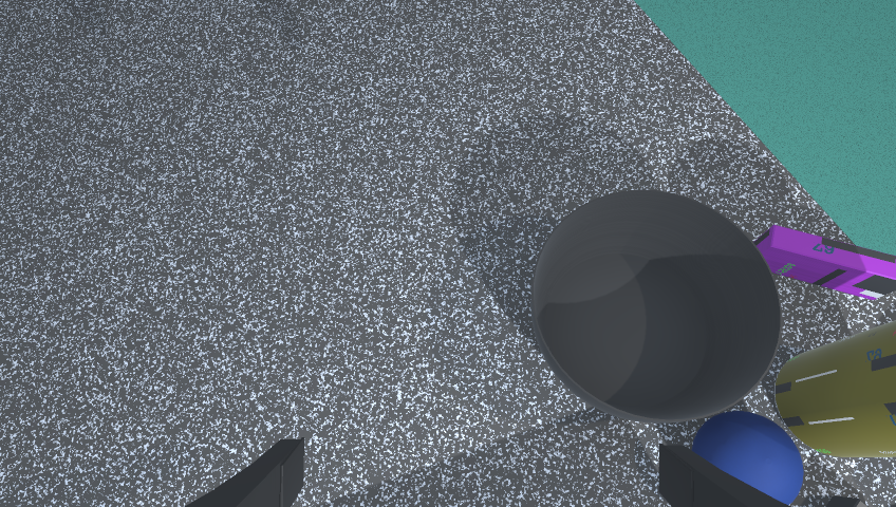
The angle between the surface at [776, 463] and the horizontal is 8 deg.
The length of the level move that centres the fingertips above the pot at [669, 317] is 130 millimeters.
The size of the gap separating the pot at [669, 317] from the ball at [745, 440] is 9 millimeters.
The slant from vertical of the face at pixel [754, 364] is 3 deg.
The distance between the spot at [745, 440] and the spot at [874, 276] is 147 millimeters.
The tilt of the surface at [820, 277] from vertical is 0 deg.
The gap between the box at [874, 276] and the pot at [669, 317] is 36 millimeters.
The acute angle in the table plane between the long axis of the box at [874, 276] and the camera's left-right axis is 20 deg.
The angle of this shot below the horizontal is 68 deg.
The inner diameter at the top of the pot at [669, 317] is 135 millimeters.
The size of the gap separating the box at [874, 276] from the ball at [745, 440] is 109 millimeters.
